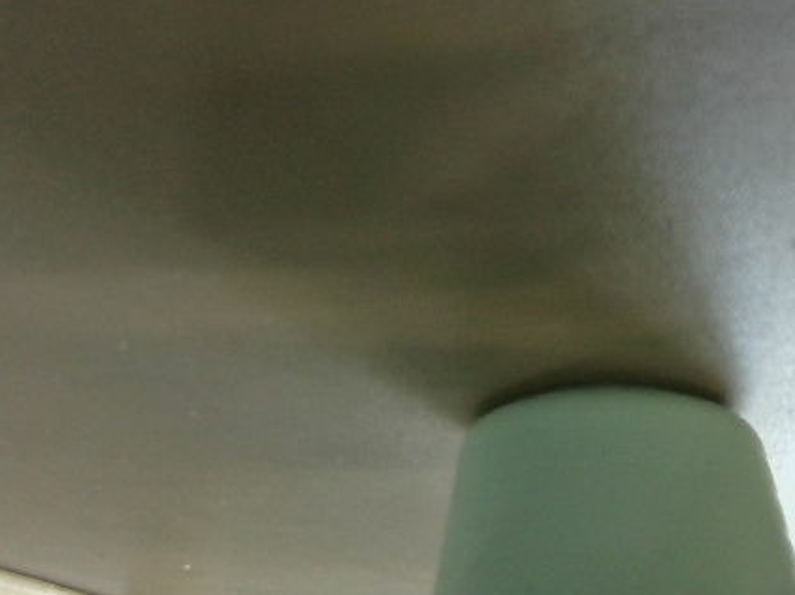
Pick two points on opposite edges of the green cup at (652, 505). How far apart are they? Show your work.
Actual size ≈ 5.3 cm
Opposite edges: (453, 505), (777, 505)
Size in pixels = 777 - 453 = 324 px
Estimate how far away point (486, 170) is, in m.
0.097
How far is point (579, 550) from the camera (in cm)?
12.5
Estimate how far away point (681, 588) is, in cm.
12.1
